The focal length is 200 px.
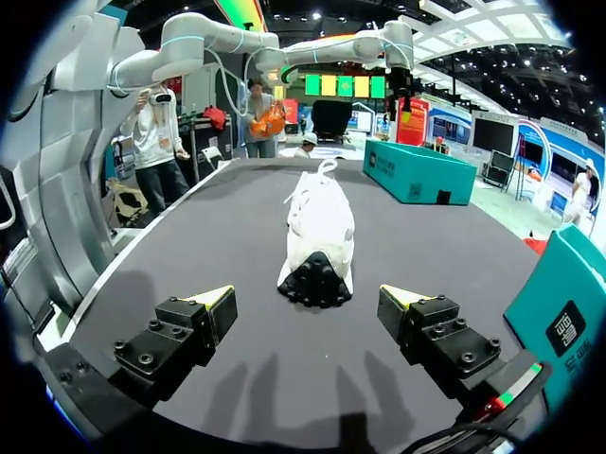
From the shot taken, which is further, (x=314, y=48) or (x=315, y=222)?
(x=314, y=48)

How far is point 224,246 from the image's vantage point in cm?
31.9

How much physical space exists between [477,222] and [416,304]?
0.57m

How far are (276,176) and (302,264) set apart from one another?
56.8 centimetres

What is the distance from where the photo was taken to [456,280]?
0.24 m

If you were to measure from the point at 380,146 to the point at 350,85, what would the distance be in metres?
7.42

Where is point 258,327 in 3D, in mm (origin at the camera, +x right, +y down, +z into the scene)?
(-49, 116, 186)

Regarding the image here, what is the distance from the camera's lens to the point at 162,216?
425 mm

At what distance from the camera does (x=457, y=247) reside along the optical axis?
1.038 ft

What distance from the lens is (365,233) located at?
1.208ft

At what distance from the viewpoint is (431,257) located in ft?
0.96

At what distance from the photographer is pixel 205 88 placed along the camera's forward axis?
3.77 m

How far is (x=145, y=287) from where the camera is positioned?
0.691 ft

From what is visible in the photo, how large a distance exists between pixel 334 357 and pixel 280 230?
253 millimetres

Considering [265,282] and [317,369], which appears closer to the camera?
[317,369]

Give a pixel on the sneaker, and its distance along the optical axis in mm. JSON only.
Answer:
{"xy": [316, 228], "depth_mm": 190}

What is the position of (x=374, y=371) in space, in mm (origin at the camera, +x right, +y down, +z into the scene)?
(65, 143, 139)

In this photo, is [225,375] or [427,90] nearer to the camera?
[225,375]
